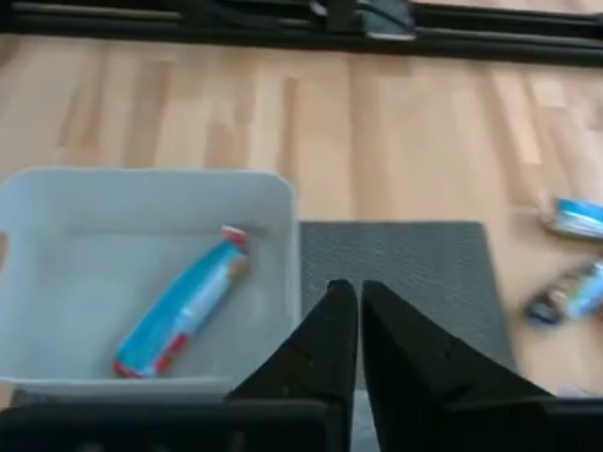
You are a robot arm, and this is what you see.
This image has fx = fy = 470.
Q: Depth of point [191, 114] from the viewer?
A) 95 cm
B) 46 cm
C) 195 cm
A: B
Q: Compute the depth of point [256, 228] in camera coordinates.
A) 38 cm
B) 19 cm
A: A
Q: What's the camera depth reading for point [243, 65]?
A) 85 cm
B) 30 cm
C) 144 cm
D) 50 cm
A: D
